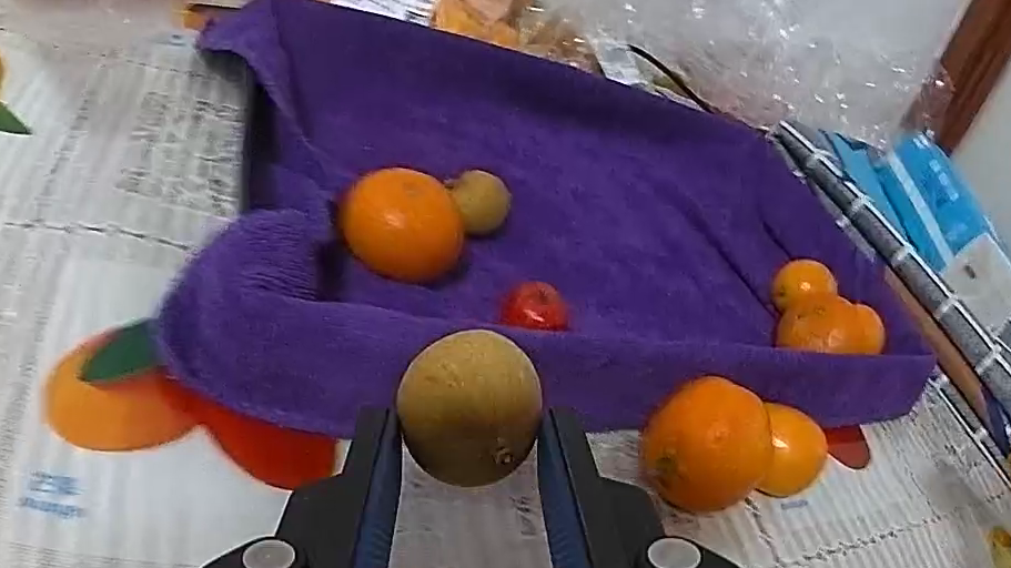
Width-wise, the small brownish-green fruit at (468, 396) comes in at 25 millimeters.
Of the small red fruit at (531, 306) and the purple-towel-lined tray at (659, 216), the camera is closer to the small red fruit.
